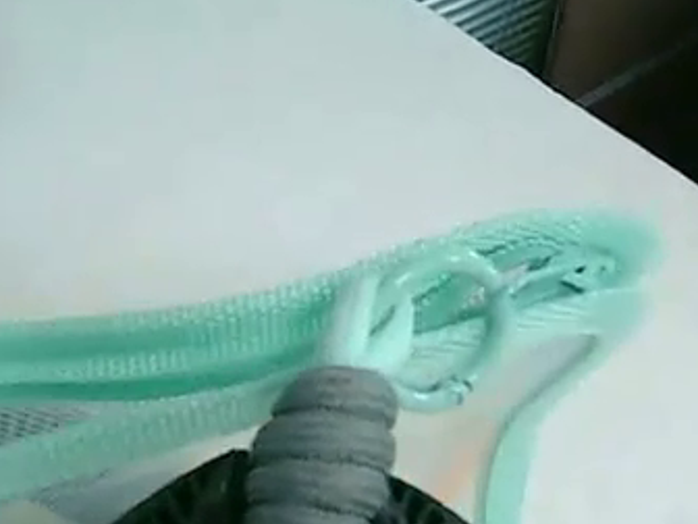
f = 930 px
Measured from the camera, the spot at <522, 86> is 21.8 inches away.
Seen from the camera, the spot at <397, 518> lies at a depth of 4.5 inches.
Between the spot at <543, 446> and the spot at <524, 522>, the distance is 1.5 inches.
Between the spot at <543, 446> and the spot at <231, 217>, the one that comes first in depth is the spot at <543, 446>.
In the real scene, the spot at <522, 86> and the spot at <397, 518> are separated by 18.5 inches, point to point.
